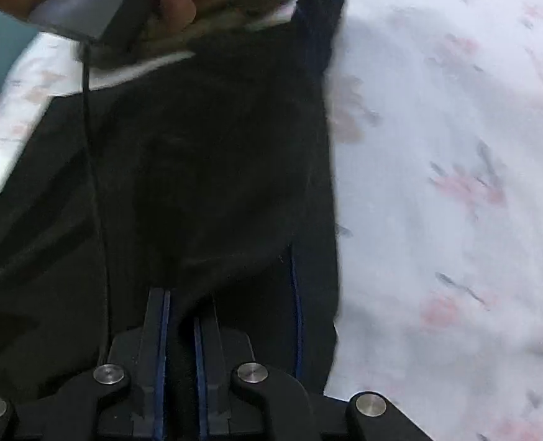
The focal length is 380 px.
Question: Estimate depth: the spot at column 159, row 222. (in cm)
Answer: 23.4 centimeters

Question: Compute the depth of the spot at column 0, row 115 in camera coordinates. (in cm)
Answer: 42.8 centimeters

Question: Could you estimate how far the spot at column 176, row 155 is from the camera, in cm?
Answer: 26.5 centimeters

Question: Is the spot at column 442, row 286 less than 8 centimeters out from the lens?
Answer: no

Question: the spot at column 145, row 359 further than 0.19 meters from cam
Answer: no

